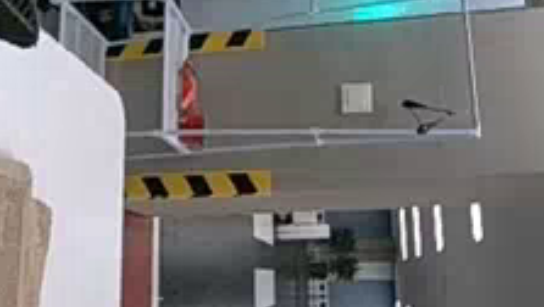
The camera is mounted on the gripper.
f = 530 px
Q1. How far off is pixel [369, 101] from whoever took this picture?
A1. It's about 220 cm away.

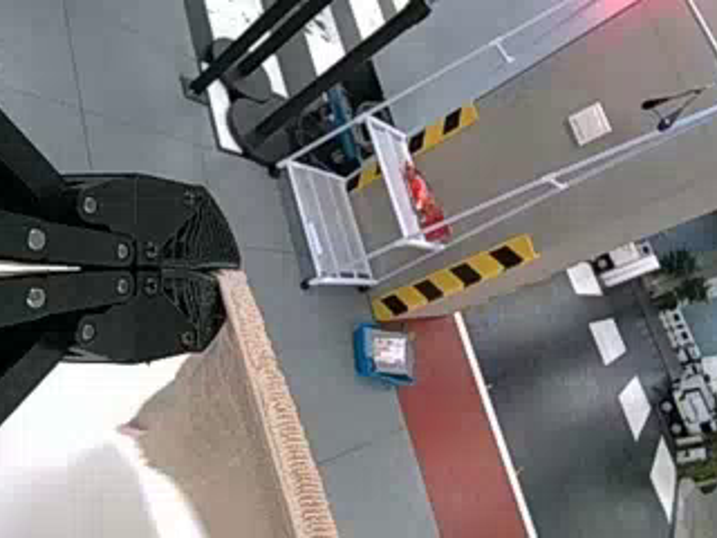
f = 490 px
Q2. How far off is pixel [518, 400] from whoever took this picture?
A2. It's about 320 cm away.

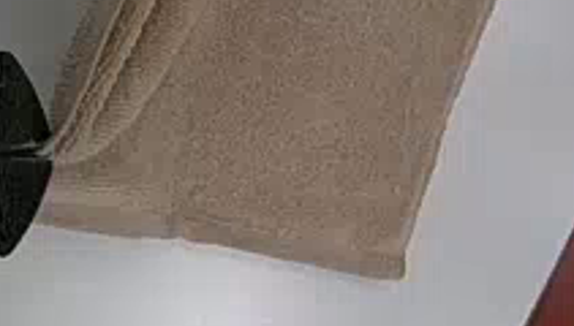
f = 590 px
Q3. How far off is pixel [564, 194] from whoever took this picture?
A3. It's about 50 cm away.

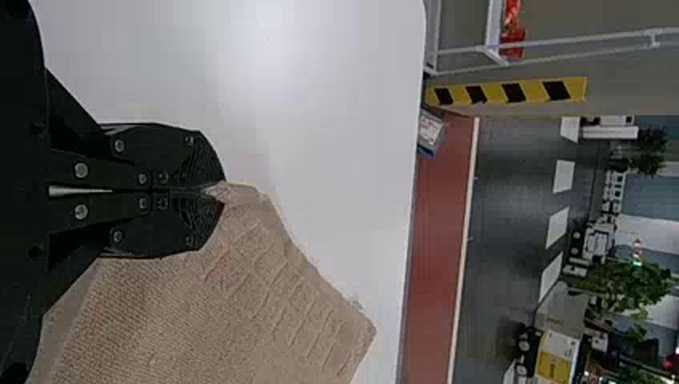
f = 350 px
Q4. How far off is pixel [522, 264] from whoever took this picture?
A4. It's about 460 cm away.

